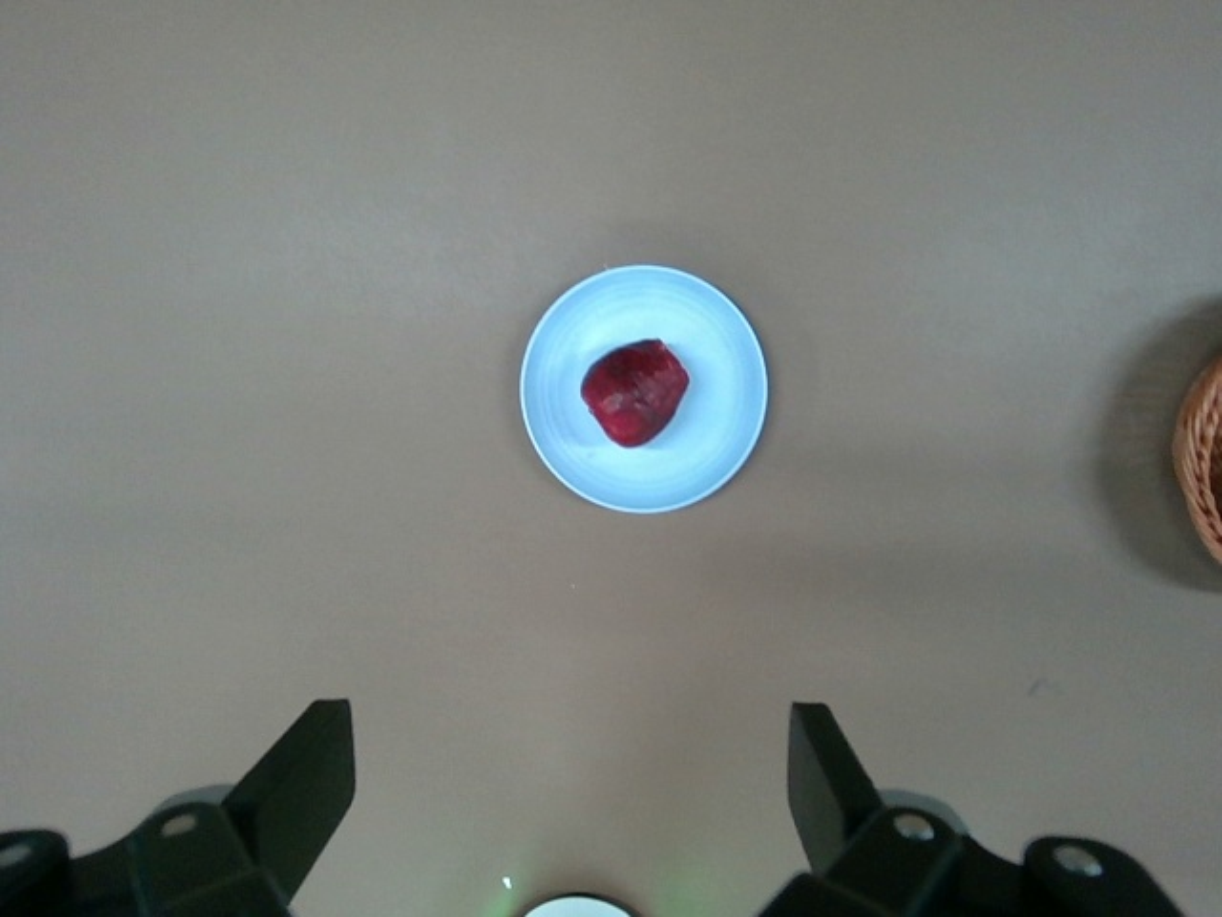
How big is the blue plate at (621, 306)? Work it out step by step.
Physical size ≈ 20.0 cm
Edges: (643, 266), (643, 512)
Size in pixels = 512 − 266 = 246 px
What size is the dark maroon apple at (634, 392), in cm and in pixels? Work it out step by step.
Physical size ≈ 7.7 cm
Edges: (596, 419), (679, 361)
Size in pixels = √((679 − 596)² + (419 − 361)²) = 101 px
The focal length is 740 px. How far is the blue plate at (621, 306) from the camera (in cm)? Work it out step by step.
Depth = focal length × physical size / size in pixels = 740 × 20.0 / 246 = 60.2 cm
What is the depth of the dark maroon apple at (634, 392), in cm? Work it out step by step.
Depth = focal length × physical size / size in pixels = 740 × 7.7 / 101 = 56.4 cm
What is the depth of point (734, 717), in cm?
66.8
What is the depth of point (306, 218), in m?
0.62
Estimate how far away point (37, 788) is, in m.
0.73
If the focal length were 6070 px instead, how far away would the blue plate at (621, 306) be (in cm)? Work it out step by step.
Depth = focal length × physical size / size in pixels = 6070 × 20.0 / 246 = 493.5 cm
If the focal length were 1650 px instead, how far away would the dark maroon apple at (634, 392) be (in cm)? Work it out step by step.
Depth = focal length × physical size / size in pixels = 1650 × 7.7 / 101 = 125.8 cm
